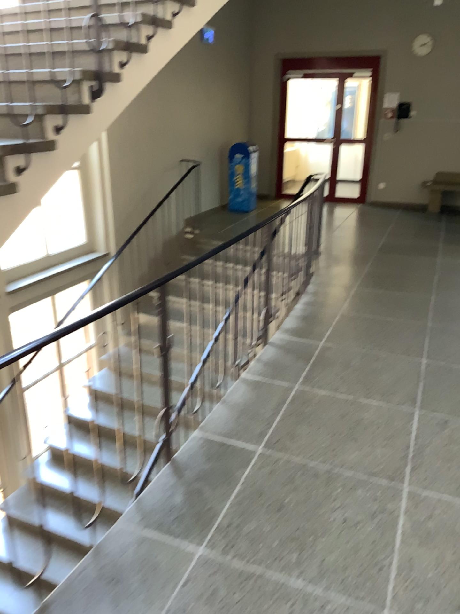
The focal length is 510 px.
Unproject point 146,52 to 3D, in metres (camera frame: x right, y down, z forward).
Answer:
(-0.51, -1.54, 3.19)

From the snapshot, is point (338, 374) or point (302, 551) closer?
point (302, 551)

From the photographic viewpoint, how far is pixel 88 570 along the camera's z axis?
188 cm

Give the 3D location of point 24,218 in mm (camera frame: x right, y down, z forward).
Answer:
(-949, -379, 2373)

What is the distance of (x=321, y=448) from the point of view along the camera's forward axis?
2580 mm

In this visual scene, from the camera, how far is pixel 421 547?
199 cm

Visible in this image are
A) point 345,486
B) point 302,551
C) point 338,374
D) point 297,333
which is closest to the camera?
point 302,551

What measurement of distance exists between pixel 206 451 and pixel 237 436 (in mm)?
190

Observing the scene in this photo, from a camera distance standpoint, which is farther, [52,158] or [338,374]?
[338,374]

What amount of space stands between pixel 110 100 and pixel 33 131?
0.54 m

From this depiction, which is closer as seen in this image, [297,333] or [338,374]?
[338,374]

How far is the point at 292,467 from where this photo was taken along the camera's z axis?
244 cm

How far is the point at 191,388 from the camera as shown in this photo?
2590mm

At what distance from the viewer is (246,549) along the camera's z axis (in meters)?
1.98

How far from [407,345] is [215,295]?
1.67 meters

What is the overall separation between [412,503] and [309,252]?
120 inches

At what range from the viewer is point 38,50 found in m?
2.65

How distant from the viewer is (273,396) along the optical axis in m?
3.06

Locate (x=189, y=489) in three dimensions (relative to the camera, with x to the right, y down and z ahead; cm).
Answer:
(-18, 85, 231)

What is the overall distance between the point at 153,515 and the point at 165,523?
0.07 meters

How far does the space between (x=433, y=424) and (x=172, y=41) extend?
9.14 ft

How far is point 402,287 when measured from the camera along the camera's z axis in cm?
493

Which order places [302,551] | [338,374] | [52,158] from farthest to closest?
[338,374] → [52,158] → [302,551]
